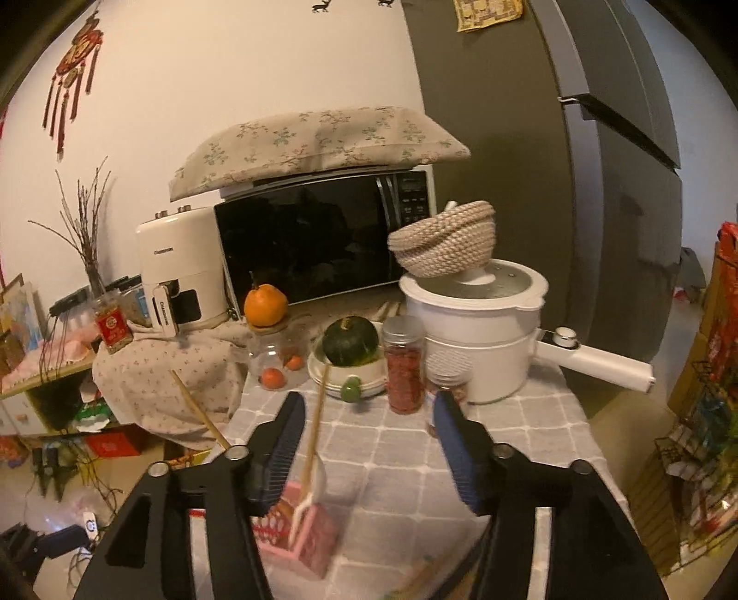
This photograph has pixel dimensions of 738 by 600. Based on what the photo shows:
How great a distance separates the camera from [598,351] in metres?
0.314

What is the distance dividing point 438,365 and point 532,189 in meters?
0.442

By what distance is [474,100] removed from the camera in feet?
1.709

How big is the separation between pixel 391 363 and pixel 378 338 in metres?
0.116

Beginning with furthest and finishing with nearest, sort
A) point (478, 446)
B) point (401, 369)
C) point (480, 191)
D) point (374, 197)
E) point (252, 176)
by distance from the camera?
point (480, 191)
point (374, 197)
point (252, 176)
point (401, 369)
point (478, 446)

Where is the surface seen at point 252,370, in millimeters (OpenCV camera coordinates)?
(-249, 97, 559)

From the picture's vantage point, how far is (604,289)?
40.0 cm

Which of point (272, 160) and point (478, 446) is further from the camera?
point (272, 160)

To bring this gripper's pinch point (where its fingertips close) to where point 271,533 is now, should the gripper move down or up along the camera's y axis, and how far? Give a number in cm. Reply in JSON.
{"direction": "down", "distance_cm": 15.2}

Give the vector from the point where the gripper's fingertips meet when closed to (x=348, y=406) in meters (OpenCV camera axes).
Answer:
(-0.038, 0.099, 0.328)

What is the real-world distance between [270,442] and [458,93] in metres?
0.867

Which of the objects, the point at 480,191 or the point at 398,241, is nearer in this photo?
the point at 398,241

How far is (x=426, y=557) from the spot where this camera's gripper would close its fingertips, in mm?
233

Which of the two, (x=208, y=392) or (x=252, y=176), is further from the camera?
(x=208, y=392)

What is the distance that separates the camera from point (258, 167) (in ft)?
1.398

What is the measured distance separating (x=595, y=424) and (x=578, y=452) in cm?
53.8

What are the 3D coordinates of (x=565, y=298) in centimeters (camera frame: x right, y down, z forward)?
(39.0, -5.3, 47.3)

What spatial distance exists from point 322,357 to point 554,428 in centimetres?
39.4

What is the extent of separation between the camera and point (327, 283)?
579 millimetres

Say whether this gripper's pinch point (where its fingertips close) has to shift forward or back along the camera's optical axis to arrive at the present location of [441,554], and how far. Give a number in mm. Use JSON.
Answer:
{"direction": "forward", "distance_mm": 91}

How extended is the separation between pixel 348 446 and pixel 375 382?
4.38 inches

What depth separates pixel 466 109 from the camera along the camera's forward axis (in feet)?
1.851

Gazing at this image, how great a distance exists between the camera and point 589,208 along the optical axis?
357 millimetres

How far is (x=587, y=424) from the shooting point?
319mm

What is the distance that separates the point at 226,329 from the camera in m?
0.594

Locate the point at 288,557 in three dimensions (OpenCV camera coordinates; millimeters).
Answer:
(-65, 181, 159)

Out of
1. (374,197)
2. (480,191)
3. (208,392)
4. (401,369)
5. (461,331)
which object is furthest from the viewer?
(480,191)
